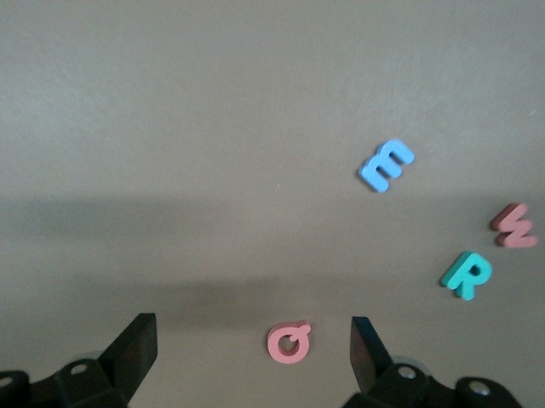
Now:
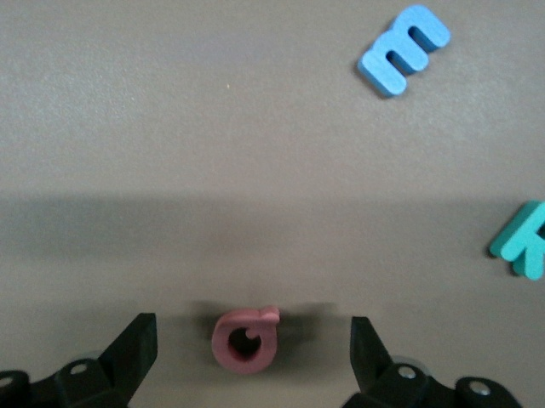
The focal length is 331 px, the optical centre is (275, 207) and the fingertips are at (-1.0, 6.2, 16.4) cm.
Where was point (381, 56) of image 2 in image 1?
[373, 169]
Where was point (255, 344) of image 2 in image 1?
[294, 345]
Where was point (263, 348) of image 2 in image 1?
[300, 348]
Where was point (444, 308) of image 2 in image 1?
[414, 319]
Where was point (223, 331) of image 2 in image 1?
[275, 336]
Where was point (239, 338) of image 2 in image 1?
[285, 341]
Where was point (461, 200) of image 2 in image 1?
[422, 251]
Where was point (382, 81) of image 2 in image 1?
[373, 183]
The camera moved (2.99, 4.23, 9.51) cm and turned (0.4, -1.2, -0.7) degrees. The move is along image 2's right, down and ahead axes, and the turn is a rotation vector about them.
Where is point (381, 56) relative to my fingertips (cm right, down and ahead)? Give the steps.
In image 1: (373, 169)
Lens distortion: small
Without the rotation = (373, 169) rotated by (-0.4, 1.2, 0.7) degrees = (381, 172)
Disparity in y = 172 - 56 = 116 px
Pixels from centre = 172 - 207 = -35 px
Depth = (focal length * move down - pixels from centre * move ahead) / disparity = (331 * 4.23 - (-35) * 9.51) / 116 = (1400.13 - (-332.85)) / 116 = 1732.98 / 116 = 14.9 cm
Right of the camera = (x - centre x) * depth / focal length = (381 - 275) * 14.9 / 331 = 4.8 cm
Down from the camera = (y - centre y) * depth / focal length = (56 - 207) * 14.9 / 331 = -6.8 cm
Offset = (right, down, depth) - fingertips = (4.8, -6.8, 14.9) - (-1.0, 6.2, 16.4) = (5.8, -13.0, -1.5) cm
If I closed now, would that point be between the fingertips? no
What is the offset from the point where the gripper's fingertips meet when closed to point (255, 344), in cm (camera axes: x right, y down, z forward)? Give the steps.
In image 1: (294, 345)
Lens distortion: small
Without the rotation = (294, 345) rotated by (-0.4, 1.2, 0.7) degrees = (299, 348)
Disparity in x = 299 - 255 = 44 px
Pixels from centre = 299 - 275 = 24 px
Depth = (focal length * move right - pixels from centre * move ahead) / disparity = (331 * 2.99 - 24 * 9.51) / 44 = (989.69 - 228.24) / 44 = 761.45 / 44 = 17.3 cm
Right of the camera = (x - centre x) * depth / focal length = (255 - 275) * 17.3 / 331 = -1.0 cm
Down from the camera = (y - centre y) * depth / focal length = (344 - 207) * 17.3 / 331 = 7.2 cm
Offset = (right, down, depth) - fingertips = (-1.0, 7.2, 17.3) - (-1.0, 6.2, 16.4) = (0.0, 1.0, 0.9) cm
If I closed now, would that point be between the fingertips? maybe
